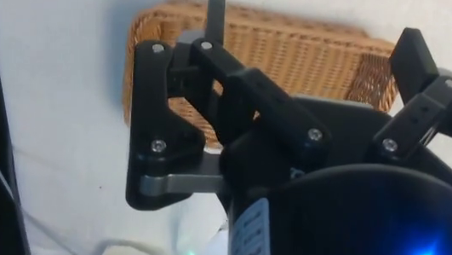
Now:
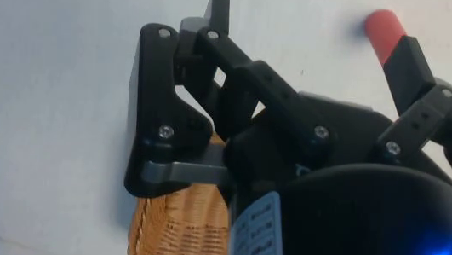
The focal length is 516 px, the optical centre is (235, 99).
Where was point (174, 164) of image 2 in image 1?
moved
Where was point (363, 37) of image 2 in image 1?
out of view
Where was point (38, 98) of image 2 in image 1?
out of view
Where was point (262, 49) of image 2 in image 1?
out of view
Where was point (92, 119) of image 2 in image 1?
out of view
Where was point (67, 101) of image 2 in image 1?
out of view
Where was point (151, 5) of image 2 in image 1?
out of view
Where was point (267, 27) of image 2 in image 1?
out of view
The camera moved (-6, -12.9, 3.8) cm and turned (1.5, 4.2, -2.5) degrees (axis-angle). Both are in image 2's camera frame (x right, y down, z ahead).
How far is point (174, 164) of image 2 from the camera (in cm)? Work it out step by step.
Same point in image 1: it moved, so can't triangulate
Depth by eye ~ 14.5 cm
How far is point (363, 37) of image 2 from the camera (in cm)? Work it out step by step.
Same point in image 1: out of view, so can't triangulate
Depth by eye ~ 46.1 cm
